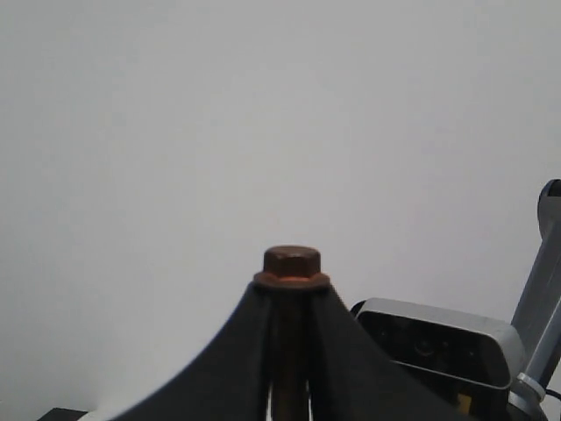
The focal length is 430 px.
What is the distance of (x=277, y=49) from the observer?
61.6 centimetres

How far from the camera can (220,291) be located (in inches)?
27.58

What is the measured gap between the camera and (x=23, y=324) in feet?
2.414

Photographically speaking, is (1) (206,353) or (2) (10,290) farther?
(2) (10,290)

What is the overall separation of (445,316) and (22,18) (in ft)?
2.297

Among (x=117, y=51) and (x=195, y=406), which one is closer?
(x=195, y=406)

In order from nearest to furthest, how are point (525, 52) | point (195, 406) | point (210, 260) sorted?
1. point (195, 406)
2. point (525, 52)
3. point (210, 260)

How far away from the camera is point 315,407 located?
9.9 cm

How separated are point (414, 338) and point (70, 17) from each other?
0.648m

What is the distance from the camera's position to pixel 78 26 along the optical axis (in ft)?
2.078

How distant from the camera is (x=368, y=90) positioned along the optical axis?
0.616 m

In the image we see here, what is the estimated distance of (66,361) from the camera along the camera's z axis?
740 mm

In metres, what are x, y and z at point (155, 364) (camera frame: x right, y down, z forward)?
(-0.210, 0.289, 0.729)

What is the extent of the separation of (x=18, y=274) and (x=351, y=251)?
1.796 ft

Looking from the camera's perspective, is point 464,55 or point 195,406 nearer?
point 195,406

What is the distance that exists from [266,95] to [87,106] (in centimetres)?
27.6

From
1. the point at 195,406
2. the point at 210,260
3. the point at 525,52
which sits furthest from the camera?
the point at 210,260

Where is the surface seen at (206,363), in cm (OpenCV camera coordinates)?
(-1.3, 3.0, 7.6)

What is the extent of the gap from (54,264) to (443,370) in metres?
0.685

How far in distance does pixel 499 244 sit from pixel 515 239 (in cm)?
2.5

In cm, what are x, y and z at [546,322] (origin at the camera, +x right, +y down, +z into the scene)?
(21.7, 10.7, 35.7)

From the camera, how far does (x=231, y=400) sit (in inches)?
2.55

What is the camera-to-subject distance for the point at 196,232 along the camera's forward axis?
688 mm
